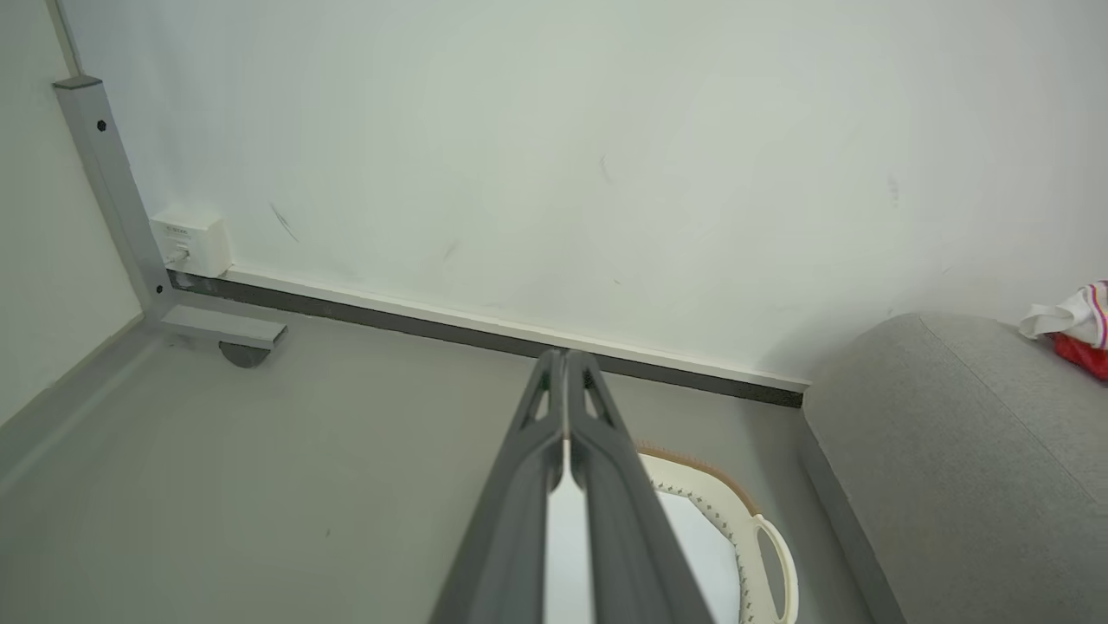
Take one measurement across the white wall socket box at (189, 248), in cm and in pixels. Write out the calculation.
Real size ≈ 9.6 cm
Opposite edges: (187, 272), (194, 213)
Size in pixels = sqrt((194 - 187)^2 + (272 - 213)^2) = 59 px
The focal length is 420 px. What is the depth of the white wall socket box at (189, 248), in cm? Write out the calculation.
Depth = focal length * real size / size in pixels = 420 * 9.6 / 59 = 68.3 cm
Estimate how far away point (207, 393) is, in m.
0.597
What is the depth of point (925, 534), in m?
0.453
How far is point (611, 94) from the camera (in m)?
0.544
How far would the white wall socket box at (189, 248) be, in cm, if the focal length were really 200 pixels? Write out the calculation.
Depth = focal length * real size / size in pixels = 200 * 9.6 / 59 = 32.5 cm
